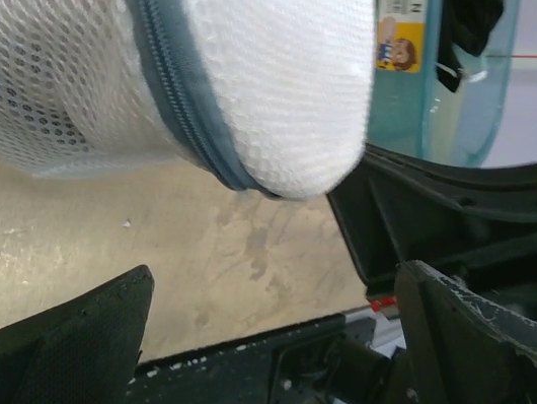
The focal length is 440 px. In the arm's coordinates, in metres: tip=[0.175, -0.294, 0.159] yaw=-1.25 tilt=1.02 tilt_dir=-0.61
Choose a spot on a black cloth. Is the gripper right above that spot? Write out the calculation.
Black cloth: pixel (474, 15)
Where the gripper would land: (70, 194)
Offset right in the image: about 0.417 m
Offset up in the image: about 0.123 m
Image right, in the arm's axes = (cos(yaw), sin(yaw)) = (cos(-1.25), sin(-1.25)) = (0.315, -0.949)
Image up, in the arm's axes = (-sin(yaw), cos(yaw)) = (0.949, 0.315)
Move = offset right * image right + offset up * image up = 0.417 * (0.315, -0.949) + 0.123 * (0.949, 0.315) = (0.248, -0.357) m
New position = tip + move = (0.175, -0.294) + (0.248, -0.357) = (0.423, -0.651) m
Distance to move = sqrt(0.248^2 + (-0.357)^2) = 0.435 m
Lined up (within 0.02 m)? 0.435 >= 0.02, so no
